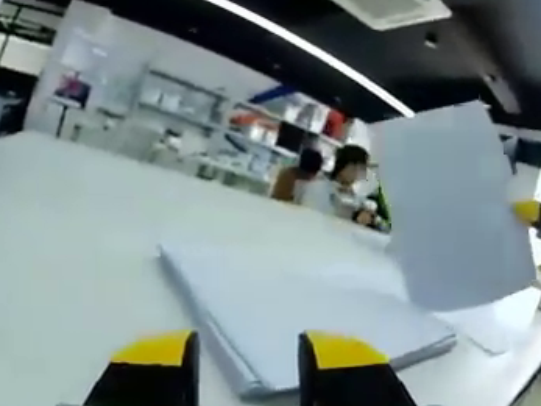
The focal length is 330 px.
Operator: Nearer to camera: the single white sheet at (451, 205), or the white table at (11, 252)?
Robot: white table
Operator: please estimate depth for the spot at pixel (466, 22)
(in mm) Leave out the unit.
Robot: 2318
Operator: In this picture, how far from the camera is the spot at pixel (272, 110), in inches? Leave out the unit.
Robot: 225
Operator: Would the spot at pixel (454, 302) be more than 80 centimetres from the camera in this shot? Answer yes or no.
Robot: No.
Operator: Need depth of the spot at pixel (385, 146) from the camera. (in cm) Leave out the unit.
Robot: 47
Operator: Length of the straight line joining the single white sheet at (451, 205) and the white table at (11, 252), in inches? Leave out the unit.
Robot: 21
